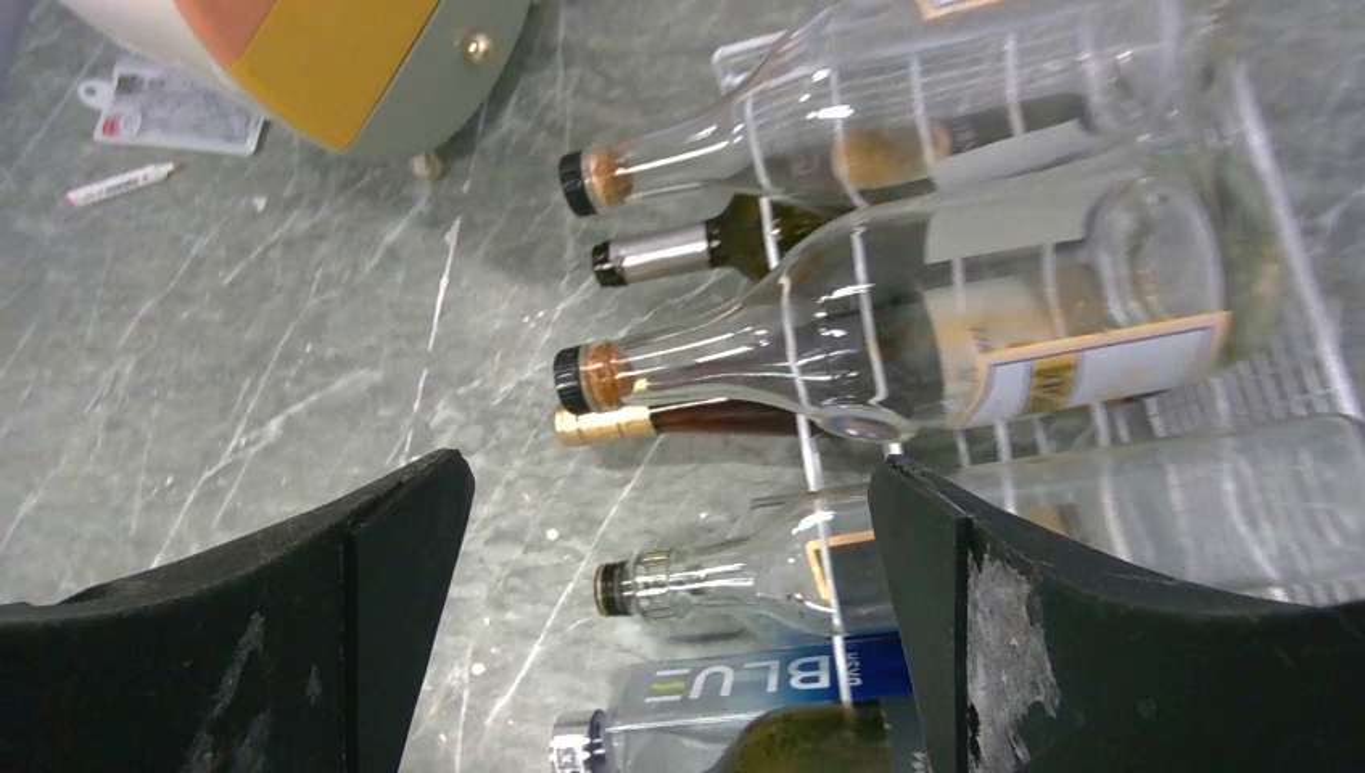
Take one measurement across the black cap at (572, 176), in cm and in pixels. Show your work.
Real size ~ 2.7 cm
Endpoints: (568, 155), (582, 216)
Size in pixels = sqrt((582 - 568)**2 + (216 - 155)**2) = 63 px
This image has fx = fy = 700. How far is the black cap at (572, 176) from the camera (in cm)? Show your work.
Depth = focal length * real size / size in pixels = 700 * 2.7 / 63 = 30.0 cm
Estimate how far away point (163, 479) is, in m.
0.513
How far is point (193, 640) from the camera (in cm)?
6.9
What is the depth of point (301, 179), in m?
0.543
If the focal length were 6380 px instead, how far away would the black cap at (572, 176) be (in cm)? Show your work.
Depth = focal length * real size / size in pixels = 6380 * 2.7 / 63 = 273.4 cm
